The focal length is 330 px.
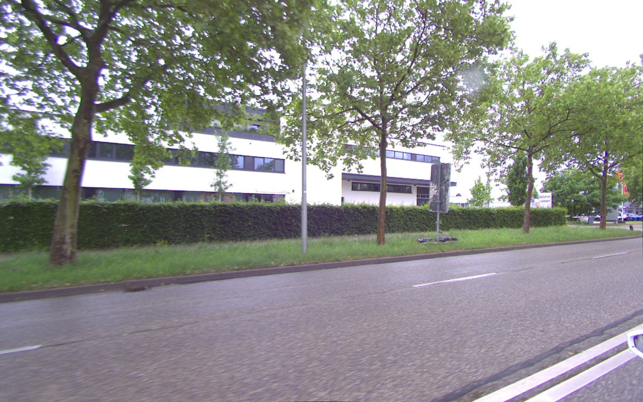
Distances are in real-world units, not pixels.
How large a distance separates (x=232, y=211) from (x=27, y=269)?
792 centimetres

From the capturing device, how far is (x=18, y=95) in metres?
10.1

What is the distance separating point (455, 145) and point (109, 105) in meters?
17.6

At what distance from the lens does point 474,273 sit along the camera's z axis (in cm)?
798

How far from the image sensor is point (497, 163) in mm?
22754

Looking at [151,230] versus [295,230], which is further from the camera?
[295,230]

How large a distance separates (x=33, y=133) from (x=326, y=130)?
31.8ft

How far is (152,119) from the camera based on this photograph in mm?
13787

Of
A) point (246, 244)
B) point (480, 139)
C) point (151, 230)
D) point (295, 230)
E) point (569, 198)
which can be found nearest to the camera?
point (246, 244)

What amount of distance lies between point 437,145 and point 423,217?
2531 cm

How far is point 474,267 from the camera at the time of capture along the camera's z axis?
9.01 meters

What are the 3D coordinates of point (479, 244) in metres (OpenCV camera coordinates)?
(6.60, 1.65, 14.02)

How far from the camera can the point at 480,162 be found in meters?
23.5

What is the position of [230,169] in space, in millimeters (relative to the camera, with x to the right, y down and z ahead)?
(-8372, -2962, 29495)

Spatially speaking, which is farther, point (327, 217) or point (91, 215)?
point (327, 217)

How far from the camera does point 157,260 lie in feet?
27.3

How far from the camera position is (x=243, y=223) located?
48.6ft

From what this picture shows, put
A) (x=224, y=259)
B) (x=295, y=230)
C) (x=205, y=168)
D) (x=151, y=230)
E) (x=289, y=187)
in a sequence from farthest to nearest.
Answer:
(x=289, y=187)
(x=205, y=168)
(x=295, y=230)
(x=151, y=230)
(x=224, y=259)

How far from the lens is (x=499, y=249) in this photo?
13.7 meters

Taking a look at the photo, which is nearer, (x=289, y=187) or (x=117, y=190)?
(x=117, y=190)

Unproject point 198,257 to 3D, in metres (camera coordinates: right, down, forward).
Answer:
(-3.32, 1.38, 8.74)

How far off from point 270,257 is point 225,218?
5760mm

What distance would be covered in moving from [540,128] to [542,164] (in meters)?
6.02
